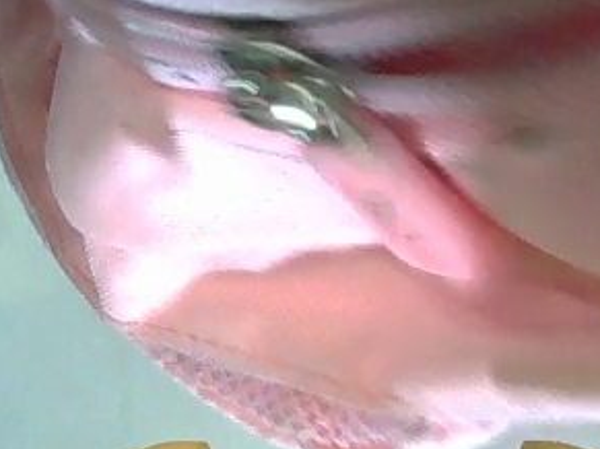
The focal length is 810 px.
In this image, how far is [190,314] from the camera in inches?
5.32

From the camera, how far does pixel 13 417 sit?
1.247ft

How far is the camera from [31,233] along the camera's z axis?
0.35 meters

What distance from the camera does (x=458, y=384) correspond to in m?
0.12

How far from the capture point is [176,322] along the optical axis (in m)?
0.14

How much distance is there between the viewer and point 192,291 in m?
0.13
